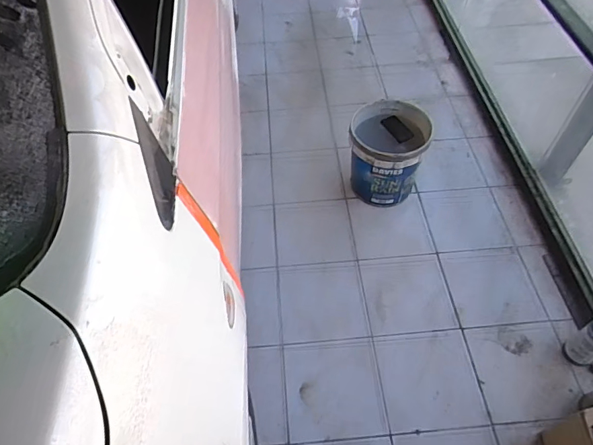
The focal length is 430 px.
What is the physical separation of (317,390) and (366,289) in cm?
39.6

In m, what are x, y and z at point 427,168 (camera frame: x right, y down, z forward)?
(0.637, -0.262, 2.093)

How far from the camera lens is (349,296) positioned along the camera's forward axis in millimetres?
1561

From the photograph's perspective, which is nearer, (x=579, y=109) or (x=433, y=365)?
(x=433, y=365)

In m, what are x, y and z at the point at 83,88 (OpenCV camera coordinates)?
(-0.263, -0.166, 0.533)

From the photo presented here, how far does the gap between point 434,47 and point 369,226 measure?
1.464m

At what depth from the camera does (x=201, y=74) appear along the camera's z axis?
1.083 m

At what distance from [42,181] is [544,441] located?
1.363 metres

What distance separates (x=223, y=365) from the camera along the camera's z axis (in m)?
0.697

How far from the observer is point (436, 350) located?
1436mm

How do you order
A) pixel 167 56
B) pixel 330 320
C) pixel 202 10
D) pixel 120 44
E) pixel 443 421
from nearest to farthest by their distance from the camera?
pixel 120 44, pixel 167 56, pixel 202 10, pixel 443 421, pixel 330 320

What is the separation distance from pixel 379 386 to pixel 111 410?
3.573 feet

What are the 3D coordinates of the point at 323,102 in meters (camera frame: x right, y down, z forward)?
(0.140, -0.619, 2.227)

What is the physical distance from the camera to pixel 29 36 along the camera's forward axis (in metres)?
0.529

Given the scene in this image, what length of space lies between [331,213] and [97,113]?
1341 millimetres

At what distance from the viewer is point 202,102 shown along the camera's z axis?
106.3 centimetres

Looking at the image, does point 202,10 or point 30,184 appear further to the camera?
point 202,10

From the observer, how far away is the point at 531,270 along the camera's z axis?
5.261ft

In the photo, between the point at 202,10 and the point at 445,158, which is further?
the point at 445,158

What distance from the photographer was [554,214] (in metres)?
1.699

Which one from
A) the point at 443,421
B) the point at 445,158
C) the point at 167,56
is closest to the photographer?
the point at 167,56

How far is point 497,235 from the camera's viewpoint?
1.750 metres

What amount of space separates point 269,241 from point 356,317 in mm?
469
